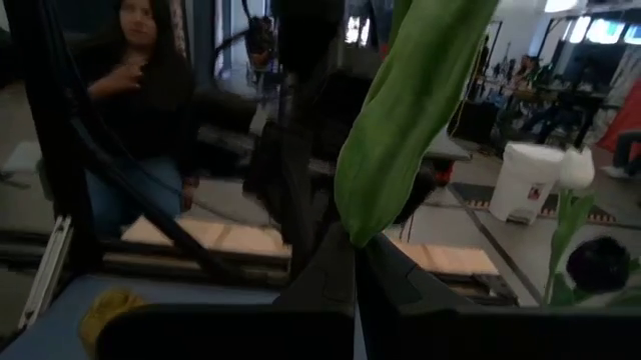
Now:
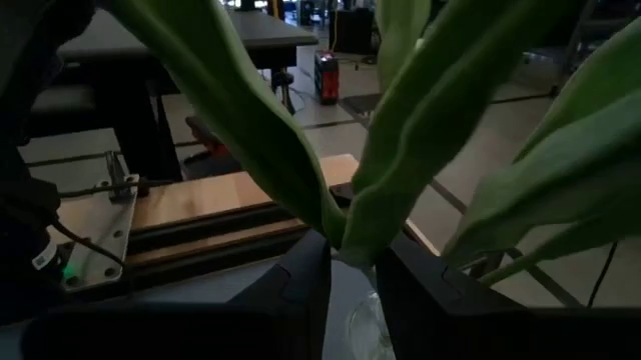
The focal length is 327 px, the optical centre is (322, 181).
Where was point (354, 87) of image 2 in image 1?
[465, 175]
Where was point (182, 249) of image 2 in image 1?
hidden
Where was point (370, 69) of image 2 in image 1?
[483, 160]
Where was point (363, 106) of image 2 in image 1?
[471, 195]
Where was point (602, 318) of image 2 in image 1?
on the gripper
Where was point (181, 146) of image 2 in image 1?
hidden
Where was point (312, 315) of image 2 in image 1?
on the gripper
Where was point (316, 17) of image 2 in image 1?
hidden
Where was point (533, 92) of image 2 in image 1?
out of view
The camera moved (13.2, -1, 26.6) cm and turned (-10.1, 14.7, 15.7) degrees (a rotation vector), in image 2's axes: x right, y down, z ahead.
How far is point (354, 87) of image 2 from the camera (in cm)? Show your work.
Same point in image 1: (465, 175)
Lens distortion: small
With the camera's turn undone = (465, 175) rotated by (10.1, -14.7, -15.7) degrees = (362, 93)
Parallax in x = 362 - 354 = 8 px, too small to triangulate
Depth ≈ 339.4 cm
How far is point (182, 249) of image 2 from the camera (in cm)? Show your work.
Same point in image 1: hidden, so can't triangulate
Depth ≈ 34.5 cm
